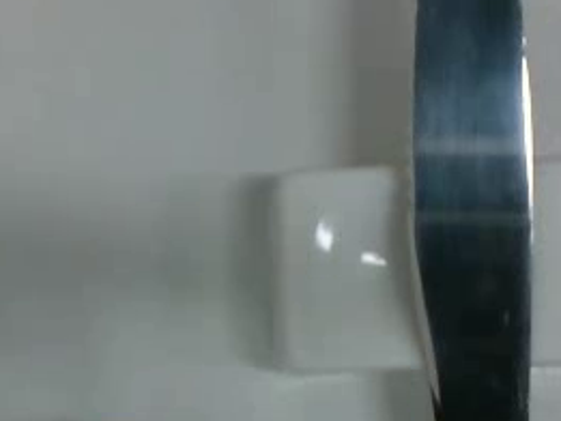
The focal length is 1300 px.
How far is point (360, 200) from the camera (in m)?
0.194
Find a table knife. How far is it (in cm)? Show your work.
Location: (473, 222)
Opposite edges: (413, 228), (531, 228)
Size in the image = 531 − 413 = 118 px
True size ≈ 1.7 cm
Depth = focal length × true size / size in the image = 1300 × 1.7 / 118 = 18.7 cm
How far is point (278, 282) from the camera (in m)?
0.199
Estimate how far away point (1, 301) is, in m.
0.216
